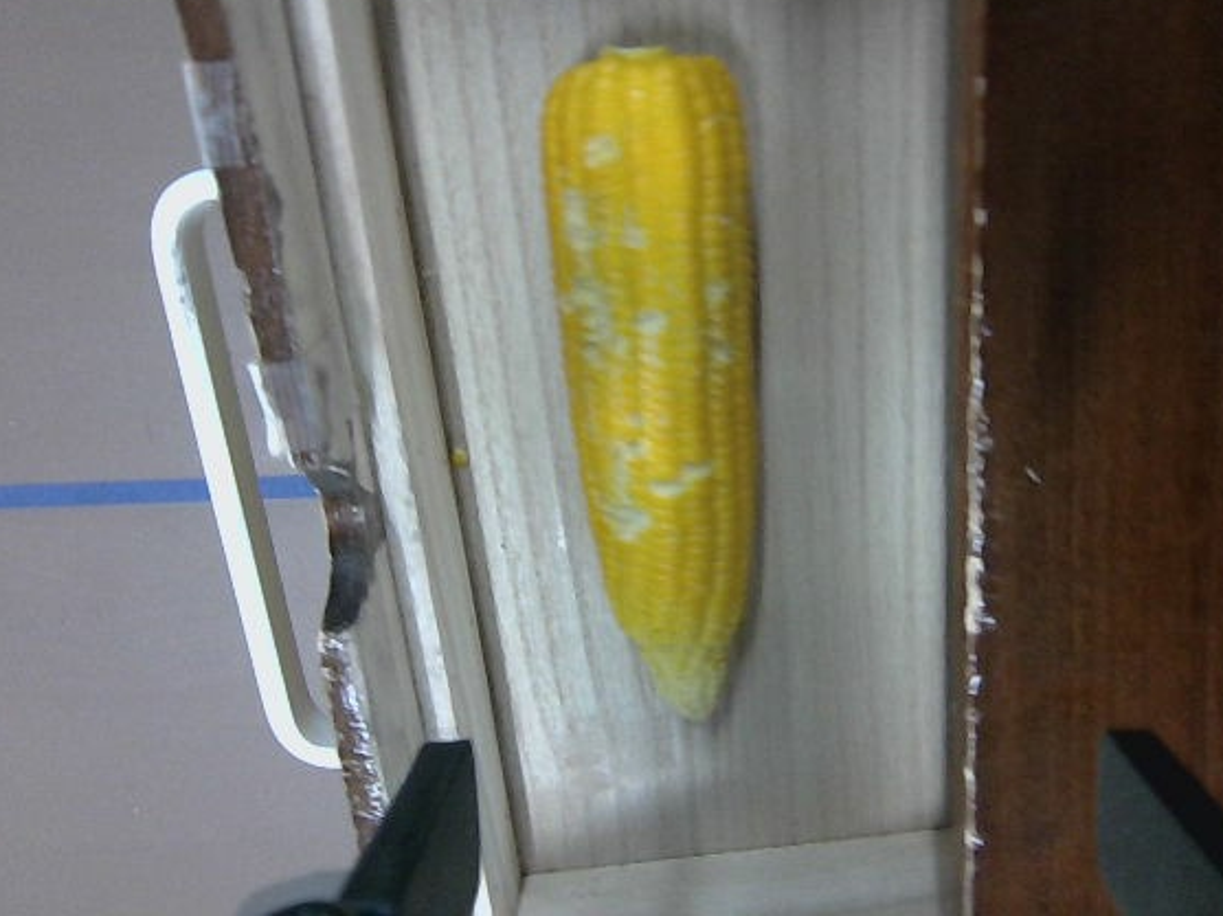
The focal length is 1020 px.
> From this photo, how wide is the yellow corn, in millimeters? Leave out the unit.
47
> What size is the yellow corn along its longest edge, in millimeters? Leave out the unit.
180
